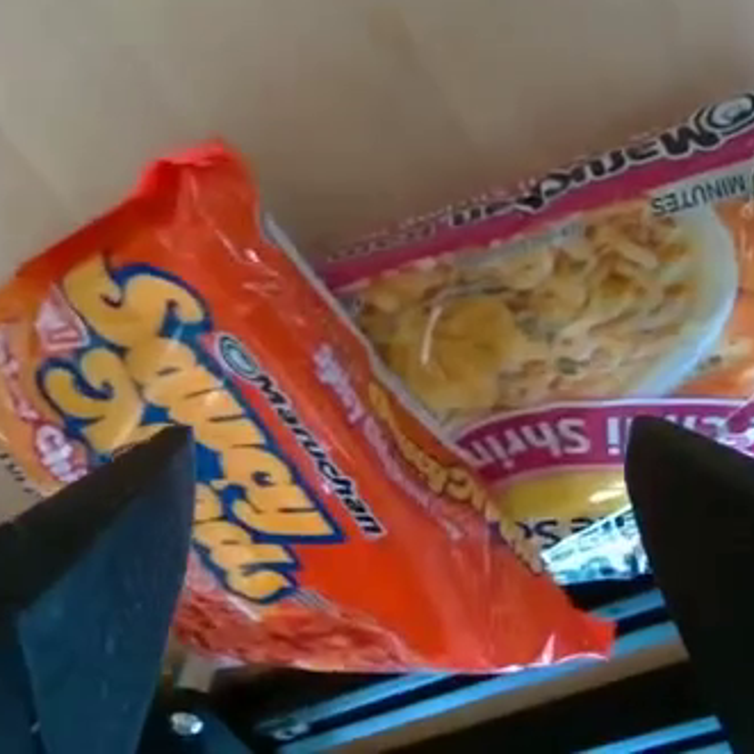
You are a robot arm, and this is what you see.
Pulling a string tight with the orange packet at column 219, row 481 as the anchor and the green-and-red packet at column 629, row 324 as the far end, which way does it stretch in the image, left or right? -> right
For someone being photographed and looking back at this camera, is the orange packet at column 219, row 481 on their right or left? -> right
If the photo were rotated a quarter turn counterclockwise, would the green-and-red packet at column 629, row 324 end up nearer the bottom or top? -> top
